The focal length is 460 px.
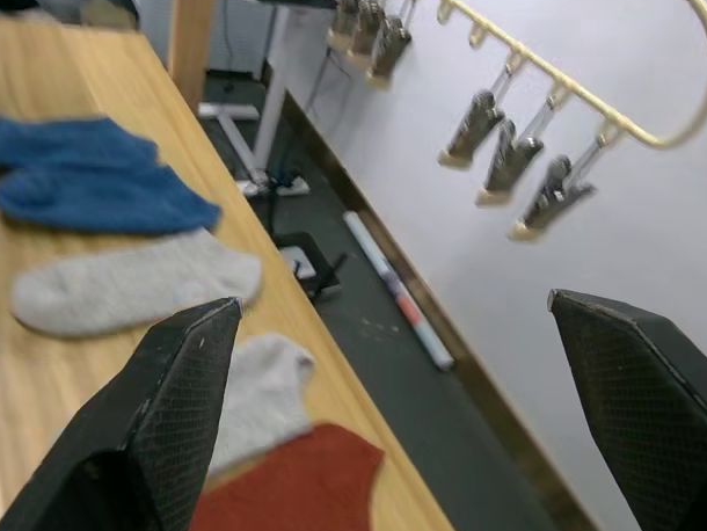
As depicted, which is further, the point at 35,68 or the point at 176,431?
the point at 35,68

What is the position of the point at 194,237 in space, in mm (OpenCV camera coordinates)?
(-156, -27, 442)

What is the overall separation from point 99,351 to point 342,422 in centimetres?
19.8

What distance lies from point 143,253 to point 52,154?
144 mm

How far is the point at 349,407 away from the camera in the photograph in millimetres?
384

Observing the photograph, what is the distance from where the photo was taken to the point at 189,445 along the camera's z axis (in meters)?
0.07

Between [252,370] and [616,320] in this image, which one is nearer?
[616,320]

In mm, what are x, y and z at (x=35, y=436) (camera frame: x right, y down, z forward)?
(-208, 112, 292)

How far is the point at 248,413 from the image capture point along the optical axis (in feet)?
1.13

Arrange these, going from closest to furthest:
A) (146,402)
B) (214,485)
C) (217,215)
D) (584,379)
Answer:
(146,402), (584,379), (214,485), (217,215)

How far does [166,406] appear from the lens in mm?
66

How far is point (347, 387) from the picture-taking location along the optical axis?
0.40 metres

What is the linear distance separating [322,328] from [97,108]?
39.8cm

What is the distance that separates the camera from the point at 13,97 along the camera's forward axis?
511mm

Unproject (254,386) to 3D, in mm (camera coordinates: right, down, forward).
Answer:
(-79, 97, 360)

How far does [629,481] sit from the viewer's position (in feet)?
0.25

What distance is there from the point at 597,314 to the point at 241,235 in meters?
0.42

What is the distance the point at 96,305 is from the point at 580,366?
36.9 centimetres

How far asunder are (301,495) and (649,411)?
298 mm

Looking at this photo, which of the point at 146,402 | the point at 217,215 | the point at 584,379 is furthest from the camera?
the point at 217,215

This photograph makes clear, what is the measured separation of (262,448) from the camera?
33.0 centimetres

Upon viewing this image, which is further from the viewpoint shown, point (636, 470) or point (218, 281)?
point (218, 281)

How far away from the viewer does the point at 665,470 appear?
2.62 inches
